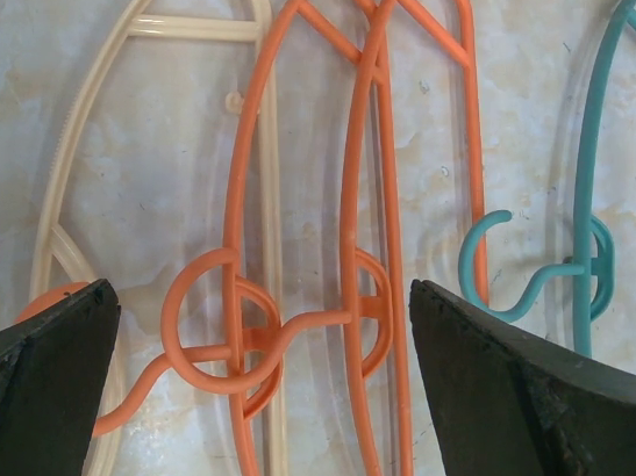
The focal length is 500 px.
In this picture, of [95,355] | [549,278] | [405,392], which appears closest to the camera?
[95,355]

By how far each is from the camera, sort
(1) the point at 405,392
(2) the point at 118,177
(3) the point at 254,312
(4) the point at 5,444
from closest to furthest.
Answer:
(4) the point at 5,444 < (2) the point at 118,177 < (3) the point at 254,312 < (1) the point at 405,392

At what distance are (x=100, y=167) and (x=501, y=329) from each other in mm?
175

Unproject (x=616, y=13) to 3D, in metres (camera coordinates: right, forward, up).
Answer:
(0.183, 0.325, 0.139)

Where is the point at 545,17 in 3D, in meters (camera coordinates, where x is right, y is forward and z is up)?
(0.134, 0.308, 0.130)

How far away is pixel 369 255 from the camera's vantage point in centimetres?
24.3

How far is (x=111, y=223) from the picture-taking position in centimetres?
21.4

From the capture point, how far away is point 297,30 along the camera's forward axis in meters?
0.246

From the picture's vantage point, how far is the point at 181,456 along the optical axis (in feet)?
0.758

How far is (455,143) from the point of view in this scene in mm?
286

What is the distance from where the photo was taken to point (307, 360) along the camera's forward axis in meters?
0.255

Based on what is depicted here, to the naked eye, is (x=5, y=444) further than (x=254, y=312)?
No

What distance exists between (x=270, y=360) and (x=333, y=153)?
0.108 meters

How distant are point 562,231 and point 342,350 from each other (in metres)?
0.158

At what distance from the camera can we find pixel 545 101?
1.018ft

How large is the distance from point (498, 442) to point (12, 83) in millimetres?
215

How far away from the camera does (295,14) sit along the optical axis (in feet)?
0.804

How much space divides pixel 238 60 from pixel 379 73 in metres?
0.071

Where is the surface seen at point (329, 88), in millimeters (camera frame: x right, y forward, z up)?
(5, 254, 75)

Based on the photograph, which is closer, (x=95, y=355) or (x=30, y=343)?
(x=30, y=343)

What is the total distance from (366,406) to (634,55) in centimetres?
28.1

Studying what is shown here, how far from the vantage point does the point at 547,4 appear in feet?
1.011

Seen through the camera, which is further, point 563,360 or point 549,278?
point 549,278
